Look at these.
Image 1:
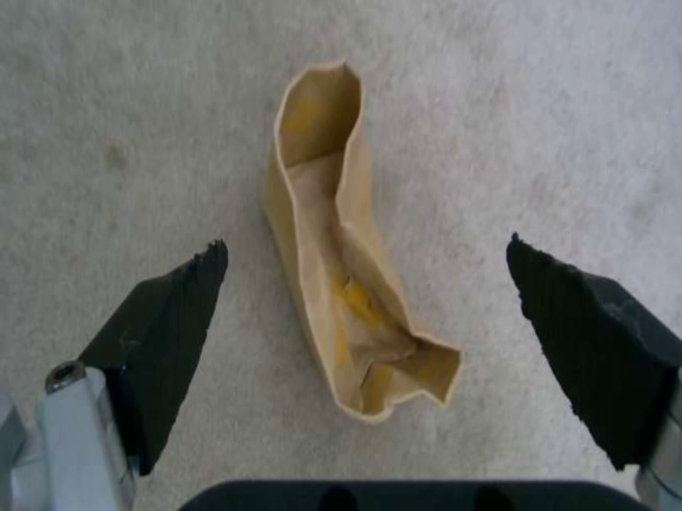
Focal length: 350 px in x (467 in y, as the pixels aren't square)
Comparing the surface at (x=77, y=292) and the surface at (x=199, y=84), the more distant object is the surface at (x=199, y=84).
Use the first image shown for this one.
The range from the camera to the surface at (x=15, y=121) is 19.1 cm.
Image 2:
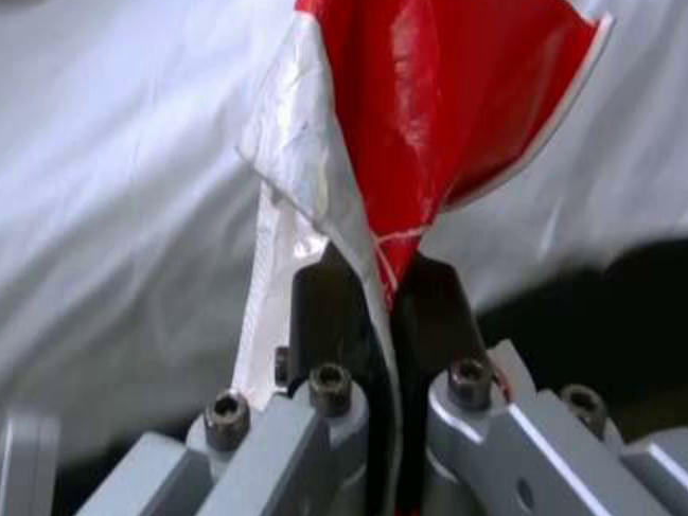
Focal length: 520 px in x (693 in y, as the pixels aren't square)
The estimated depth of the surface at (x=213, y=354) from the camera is 47.0 cm.
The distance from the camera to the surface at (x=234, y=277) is 43.3 cm.
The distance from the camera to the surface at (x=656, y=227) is 42.0 cm.
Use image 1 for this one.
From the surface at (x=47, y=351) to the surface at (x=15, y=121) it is 9.8 cm.
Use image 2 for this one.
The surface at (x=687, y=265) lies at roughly 47.4 cm from the camera.
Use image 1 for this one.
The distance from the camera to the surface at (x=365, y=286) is 23.8 cm.
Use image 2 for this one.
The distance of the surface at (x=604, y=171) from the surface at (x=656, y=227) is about 5.4 cm.
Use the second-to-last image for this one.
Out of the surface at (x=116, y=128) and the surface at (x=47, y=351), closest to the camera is the surface at (x=47, y=351).
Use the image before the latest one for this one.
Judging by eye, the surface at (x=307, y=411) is 23.2 cm from the camera.
